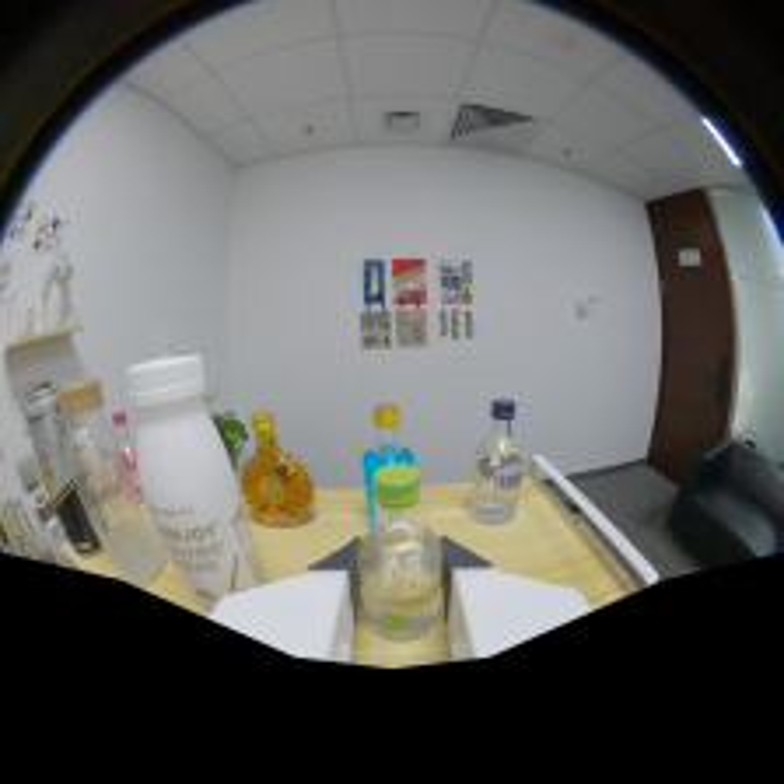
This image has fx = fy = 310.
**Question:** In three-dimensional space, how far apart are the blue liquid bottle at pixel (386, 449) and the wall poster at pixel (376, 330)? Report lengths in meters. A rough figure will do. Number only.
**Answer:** 1.71

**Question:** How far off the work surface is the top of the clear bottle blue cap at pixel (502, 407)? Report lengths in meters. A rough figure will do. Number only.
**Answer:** 0.10

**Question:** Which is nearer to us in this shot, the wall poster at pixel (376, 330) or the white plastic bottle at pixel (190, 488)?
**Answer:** white plastic bottle

